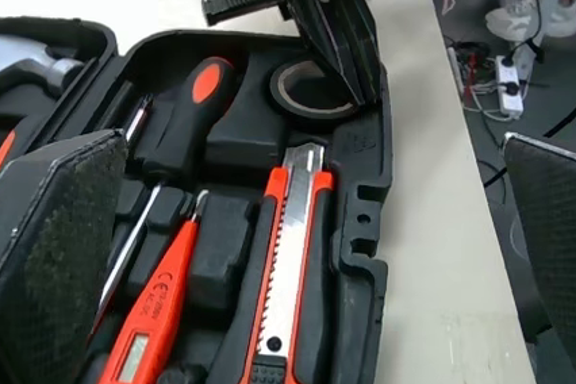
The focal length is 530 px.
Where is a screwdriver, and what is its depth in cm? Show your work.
Position in the image: (142, 348)
Edges: (115, 343), (164, 364)
Span in the image = √((164 - 115)² + (364 - 343)²) = 53 px
Physical span ≈ 1.9 cm
Depth = focal length · physical span / span in the image = 530 · 1.9 / 53 = 19.0 cm
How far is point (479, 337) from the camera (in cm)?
21.0
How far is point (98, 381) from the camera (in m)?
0.180
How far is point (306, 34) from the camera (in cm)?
26.9
